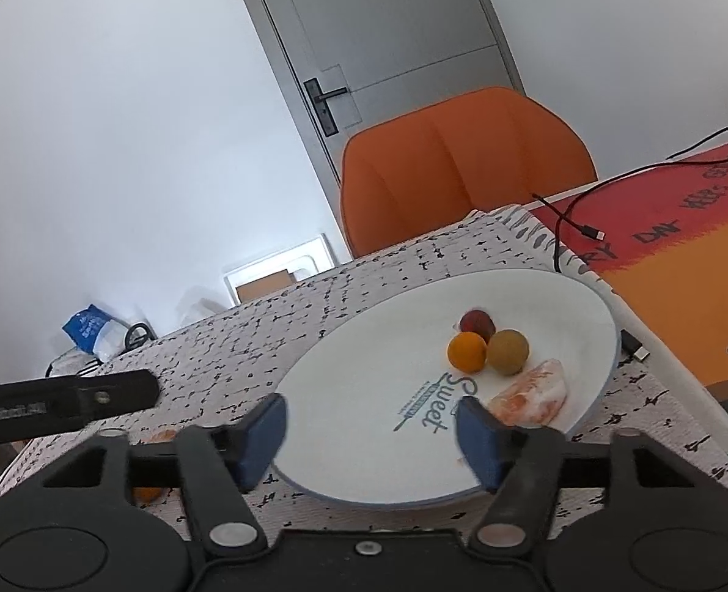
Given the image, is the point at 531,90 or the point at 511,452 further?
the point at 531,90

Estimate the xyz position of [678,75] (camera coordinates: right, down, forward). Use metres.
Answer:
(0.636, -0.448, 0.684)

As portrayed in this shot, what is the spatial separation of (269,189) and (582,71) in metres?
1.22

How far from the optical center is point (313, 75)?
1.58 m

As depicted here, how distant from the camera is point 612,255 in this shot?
0.36 m

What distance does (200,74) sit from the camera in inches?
62.17

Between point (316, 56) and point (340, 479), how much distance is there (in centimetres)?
168.0

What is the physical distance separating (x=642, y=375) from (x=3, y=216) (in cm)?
255.4

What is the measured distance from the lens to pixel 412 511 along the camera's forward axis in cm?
20.2

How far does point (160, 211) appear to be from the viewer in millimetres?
1786

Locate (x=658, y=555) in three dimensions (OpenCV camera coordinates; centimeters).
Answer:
(3.9, 3.5, 4.5)

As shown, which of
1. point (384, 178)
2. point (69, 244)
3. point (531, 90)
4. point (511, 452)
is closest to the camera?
point (511, 452)

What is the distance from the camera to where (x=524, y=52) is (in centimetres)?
141.4

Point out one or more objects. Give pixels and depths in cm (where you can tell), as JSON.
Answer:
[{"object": "plate", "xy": [356, 373], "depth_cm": 31.0}, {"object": "black cable", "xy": [589, 232]}, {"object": "segment", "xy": [532, 398], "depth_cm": 20.5}]

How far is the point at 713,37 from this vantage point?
0.52 meters

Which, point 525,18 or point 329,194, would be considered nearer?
point 525,18

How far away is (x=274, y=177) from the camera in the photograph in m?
1.74

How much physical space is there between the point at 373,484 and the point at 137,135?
1.90m
